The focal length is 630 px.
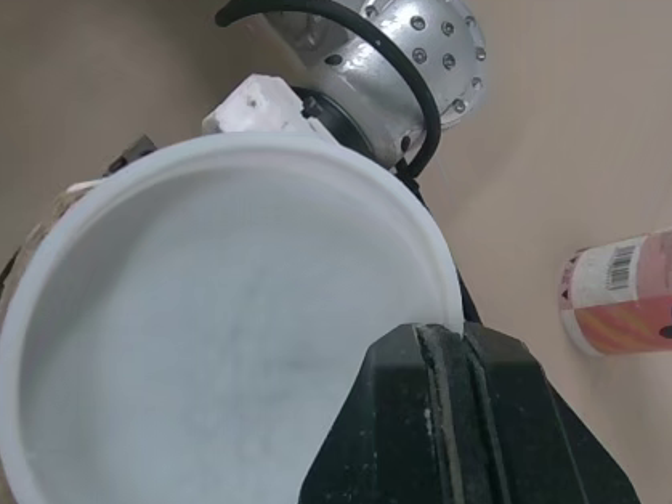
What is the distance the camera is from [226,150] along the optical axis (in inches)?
3.64

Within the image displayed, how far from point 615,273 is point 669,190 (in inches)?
5.35

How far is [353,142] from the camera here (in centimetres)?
21.8

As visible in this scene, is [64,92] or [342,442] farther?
[64,92]

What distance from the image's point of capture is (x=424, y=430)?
0.212ft

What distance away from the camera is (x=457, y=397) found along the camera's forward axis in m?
0.069

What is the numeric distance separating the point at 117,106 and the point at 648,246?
25.5 centimetres

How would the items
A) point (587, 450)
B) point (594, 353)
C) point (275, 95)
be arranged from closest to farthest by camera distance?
point (587, 450) < point (275, 95) < point (594, 353)

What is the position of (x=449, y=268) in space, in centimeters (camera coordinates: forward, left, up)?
(10.1, -1.9, -0.3)

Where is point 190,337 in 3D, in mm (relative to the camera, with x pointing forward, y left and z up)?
(106, 24, -14)

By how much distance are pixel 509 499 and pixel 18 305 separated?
0.206 ft

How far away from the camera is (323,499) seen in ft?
0.201

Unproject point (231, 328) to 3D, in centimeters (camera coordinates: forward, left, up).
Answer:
(10.8, 1.8, -1.3)

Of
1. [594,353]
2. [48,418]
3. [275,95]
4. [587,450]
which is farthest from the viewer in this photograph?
[594,353]

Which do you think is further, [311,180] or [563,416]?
[311,180]

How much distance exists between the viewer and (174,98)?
246mm

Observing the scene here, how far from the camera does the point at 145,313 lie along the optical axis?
10.2 cm

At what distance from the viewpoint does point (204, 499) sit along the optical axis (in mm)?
102

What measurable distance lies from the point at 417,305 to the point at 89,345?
51 millimetres

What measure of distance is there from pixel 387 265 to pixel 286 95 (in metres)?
0.099

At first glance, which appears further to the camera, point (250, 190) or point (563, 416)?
point (250, 190)

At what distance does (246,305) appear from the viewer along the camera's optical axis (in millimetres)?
108
